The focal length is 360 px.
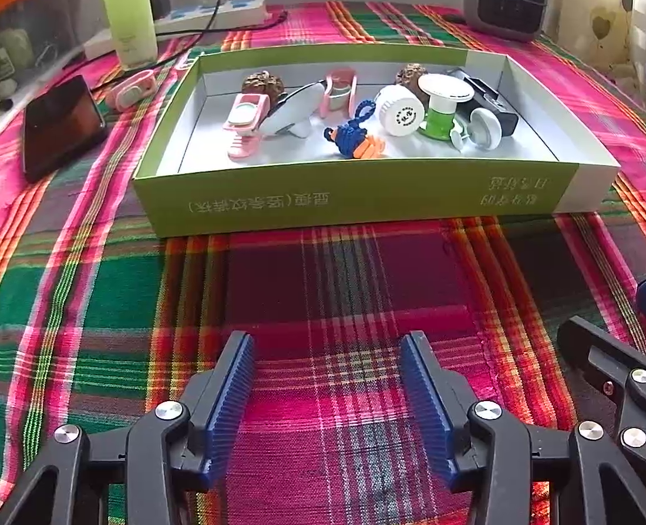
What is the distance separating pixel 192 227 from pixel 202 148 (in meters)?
0.071

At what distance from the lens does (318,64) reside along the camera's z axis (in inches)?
9.06

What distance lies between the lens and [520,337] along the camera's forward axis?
0.416ft

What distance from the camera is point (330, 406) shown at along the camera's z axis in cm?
11.5

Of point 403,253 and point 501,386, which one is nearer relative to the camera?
point 501,386

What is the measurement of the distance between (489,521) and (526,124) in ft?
0.846

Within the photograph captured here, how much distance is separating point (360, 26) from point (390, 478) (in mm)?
437

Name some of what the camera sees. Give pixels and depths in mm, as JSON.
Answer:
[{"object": "green bottle", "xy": [127, 6], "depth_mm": 253}, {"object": "pink strap", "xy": [130, 91], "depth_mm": 238}, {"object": "white round cap", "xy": [400, 117], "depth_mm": 192}, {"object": "pink clip", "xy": [245, 126], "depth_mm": 176}, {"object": "black phone", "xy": [60, 132], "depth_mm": 217}, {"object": "power strip", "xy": [203, 13], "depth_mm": 354}]

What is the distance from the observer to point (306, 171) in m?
0.134

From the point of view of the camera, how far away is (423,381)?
8.9 cm

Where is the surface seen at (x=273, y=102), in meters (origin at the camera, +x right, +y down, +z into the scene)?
(-0.031, -0.101, 0.212)

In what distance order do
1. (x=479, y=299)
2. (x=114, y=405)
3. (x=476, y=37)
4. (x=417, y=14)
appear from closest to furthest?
1. (x=114, y=405)
2. (x=479, y=299)
3. (x=476, y=37)
4. (x=417, y=14)

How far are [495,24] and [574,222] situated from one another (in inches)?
14.02

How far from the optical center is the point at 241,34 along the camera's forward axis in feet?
1.128

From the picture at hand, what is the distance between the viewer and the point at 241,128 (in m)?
0.175

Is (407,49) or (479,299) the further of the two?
(407,49)

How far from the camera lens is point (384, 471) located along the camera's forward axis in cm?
10.1

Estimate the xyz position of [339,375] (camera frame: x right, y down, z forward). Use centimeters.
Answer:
(0.6, 3.9, 12.2)
